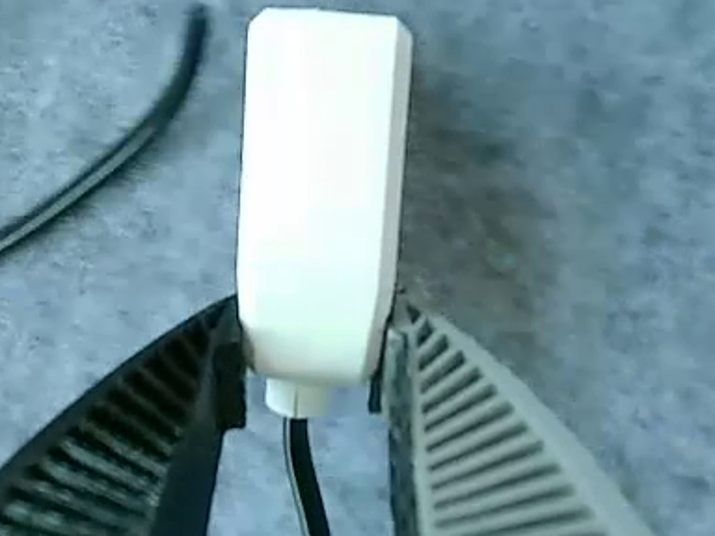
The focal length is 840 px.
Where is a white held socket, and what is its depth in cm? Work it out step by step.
Position in the image: (326, 160)
Opposite edges: (308, 395), (331, 12)
Span in the image = sqrt((331 - 308)^2 + (395 - 12)^2) = 384 px
Real span: about 5.4 cm
Distance = focal length * real span / span in the image = 840 * 5.4 / 384 = 11.8 cm
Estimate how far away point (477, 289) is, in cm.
13.8
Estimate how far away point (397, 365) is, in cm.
11.5
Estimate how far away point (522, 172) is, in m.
0.132
